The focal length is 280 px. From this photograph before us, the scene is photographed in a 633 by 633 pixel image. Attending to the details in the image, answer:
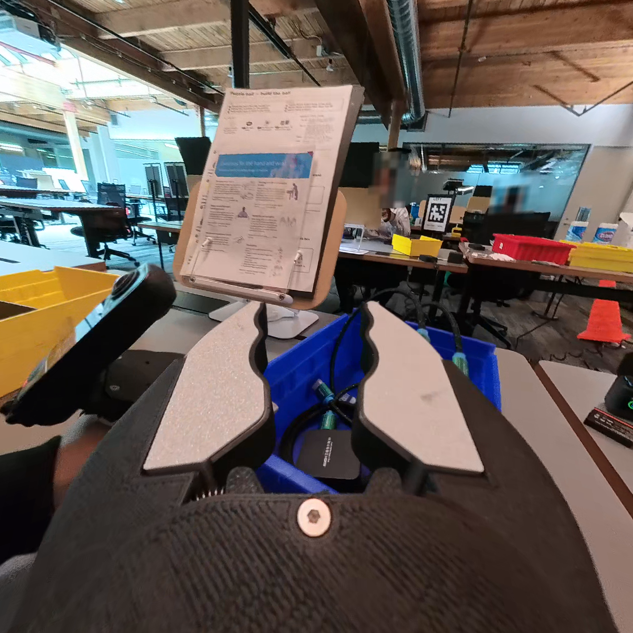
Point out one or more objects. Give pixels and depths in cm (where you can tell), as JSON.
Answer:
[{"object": "document stand", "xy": [333, 246], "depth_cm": 51.1}, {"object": "black box", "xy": [329, 458], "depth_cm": 26.3}, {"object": "yellow bin", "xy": [23, 313]}]

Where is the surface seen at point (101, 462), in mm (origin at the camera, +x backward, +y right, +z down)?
(-61, -48, 33)

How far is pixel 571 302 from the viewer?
3695 millimetres

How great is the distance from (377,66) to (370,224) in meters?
3.979

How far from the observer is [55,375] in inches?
6.50

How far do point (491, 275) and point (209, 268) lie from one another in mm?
1572

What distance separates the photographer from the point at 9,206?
2.841 m

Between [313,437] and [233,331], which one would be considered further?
[313,437]

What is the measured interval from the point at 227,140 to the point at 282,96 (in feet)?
0.491

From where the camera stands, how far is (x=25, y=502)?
0.155 metres

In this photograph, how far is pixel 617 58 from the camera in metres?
4.206

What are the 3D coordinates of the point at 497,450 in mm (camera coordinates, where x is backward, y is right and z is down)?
(-65, 42, 31)

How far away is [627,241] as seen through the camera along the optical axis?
170.4cm

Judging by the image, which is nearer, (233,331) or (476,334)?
(233,331)

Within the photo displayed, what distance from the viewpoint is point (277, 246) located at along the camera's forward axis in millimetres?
533

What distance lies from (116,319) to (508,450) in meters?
0.198

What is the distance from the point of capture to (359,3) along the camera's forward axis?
2.998 metres

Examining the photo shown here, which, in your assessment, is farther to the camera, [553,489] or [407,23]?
[407,23]
